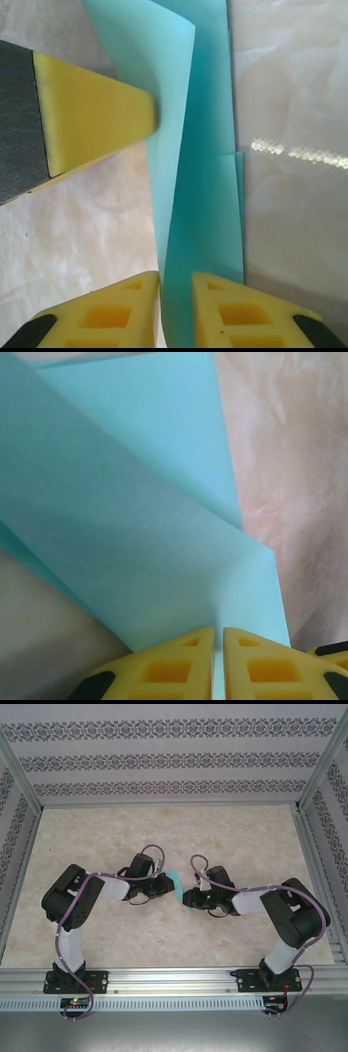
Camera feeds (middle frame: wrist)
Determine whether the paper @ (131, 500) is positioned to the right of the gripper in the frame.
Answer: no
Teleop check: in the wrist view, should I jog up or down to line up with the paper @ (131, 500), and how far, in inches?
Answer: 1.9 inches up
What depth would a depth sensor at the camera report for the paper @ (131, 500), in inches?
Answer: 2.7 inches
